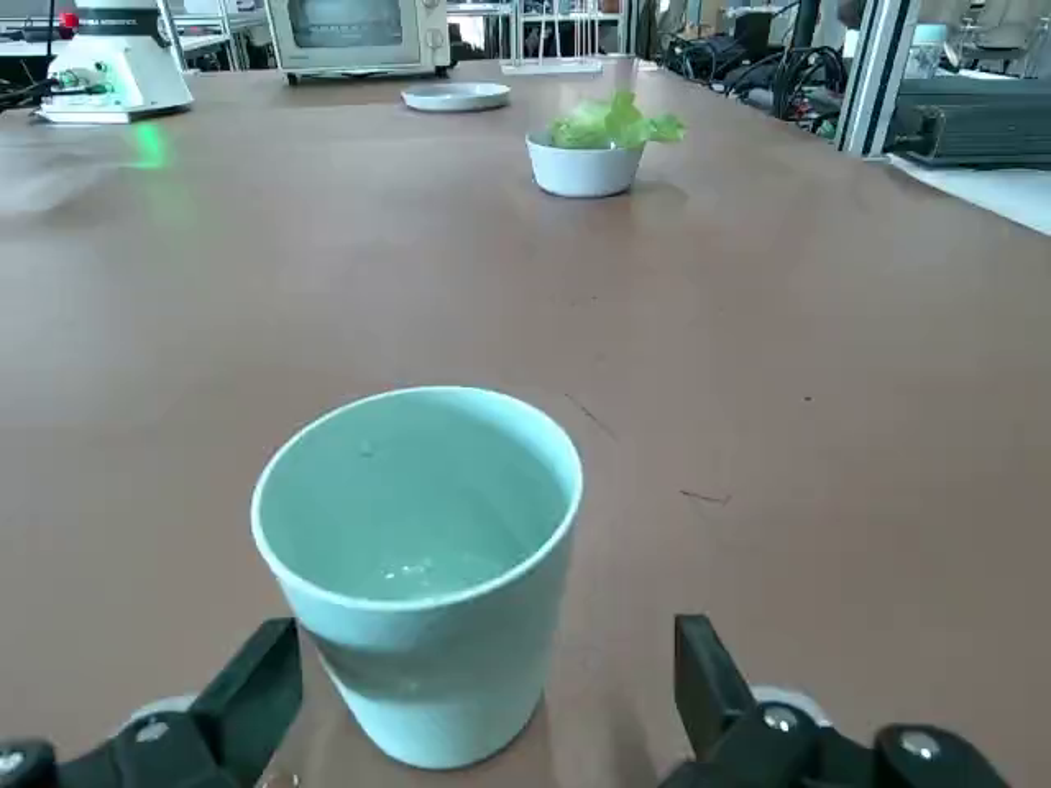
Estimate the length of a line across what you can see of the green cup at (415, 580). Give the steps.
Real span: about 6.7 cm
Edge pixels: (312, 640), (584, 484)
Apparent span = sqrt((584 - 312)^2 + (640 - 484)^2) = 314 px
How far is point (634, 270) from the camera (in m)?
0.46
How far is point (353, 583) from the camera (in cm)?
18.9
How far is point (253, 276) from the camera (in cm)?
46.4
